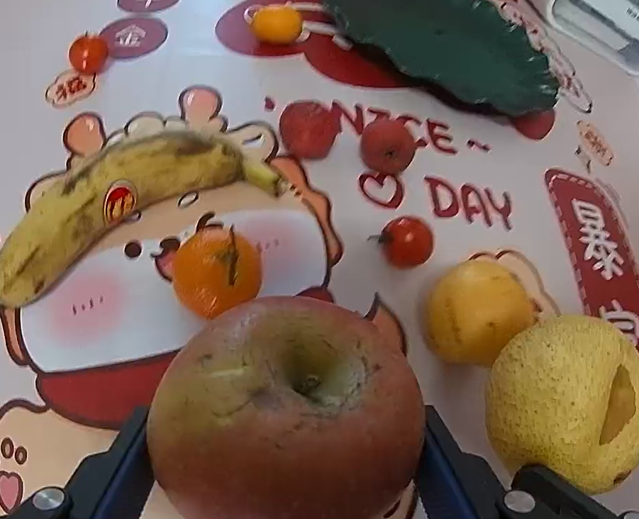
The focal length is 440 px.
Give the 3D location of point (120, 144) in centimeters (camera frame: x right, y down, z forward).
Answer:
(-9.3, -5.7, 18.9)

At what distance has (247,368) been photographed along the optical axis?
0.086 m

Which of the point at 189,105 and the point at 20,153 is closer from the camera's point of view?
the point at 20,153

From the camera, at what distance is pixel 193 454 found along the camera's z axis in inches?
3.07

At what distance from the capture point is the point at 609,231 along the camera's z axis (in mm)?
313

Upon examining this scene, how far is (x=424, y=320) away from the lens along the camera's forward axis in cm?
22.4

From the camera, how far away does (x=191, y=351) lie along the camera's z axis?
0.092 metres

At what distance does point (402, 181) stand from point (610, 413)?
18.5 cm

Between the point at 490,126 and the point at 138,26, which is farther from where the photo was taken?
the point at 490,126

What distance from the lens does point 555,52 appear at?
46.0 cm

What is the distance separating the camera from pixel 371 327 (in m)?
0.107

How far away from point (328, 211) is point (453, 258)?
0.256ft

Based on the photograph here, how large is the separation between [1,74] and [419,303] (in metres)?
0.326

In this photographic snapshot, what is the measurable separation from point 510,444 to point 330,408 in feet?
0.252

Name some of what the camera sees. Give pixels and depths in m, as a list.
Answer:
- cherry tomato (409, 241): 0.220 m
- red apple (285, 432): 0.079 m
- banana (118, 209): 0.190 m
- mandarin (218, 273): 0.169 m

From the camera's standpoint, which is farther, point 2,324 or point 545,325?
point 2,324

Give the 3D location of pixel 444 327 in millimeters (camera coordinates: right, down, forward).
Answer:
(57, 30, 192)

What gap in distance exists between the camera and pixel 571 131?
1.204ft
